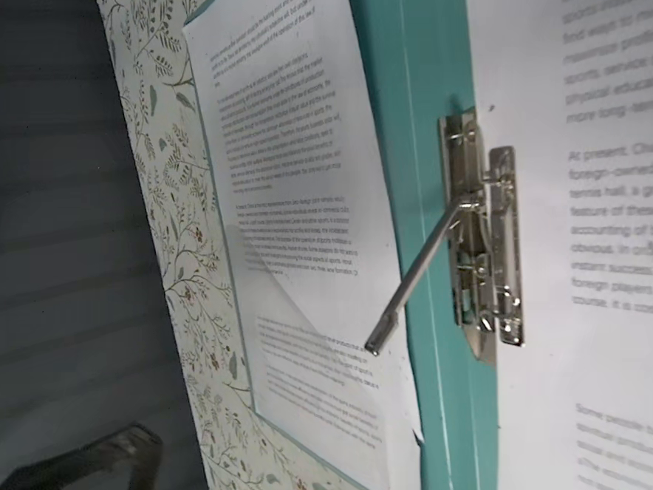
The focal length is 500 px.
<question>Of the spot at (121, 29) and the spot at (319, 389), which lies nearer to the camera?</question>
<answer>The spot at (319, 389)</answer>
<question>Pick the nearer of the spot at (541, 340) and the spot at (255, 8).</question>
<answer>The spot at (541, 340)</answer>
<question>Check whether the distance from the camera to the spot at (439, 423) is below 6 inches. (yes/no)</question>
<answer>No</answer>
<question>From the camera, how far is the spot at (566, 76)? No need to be exact. Don't use digits.</question>
<answer>Six inches</answer>
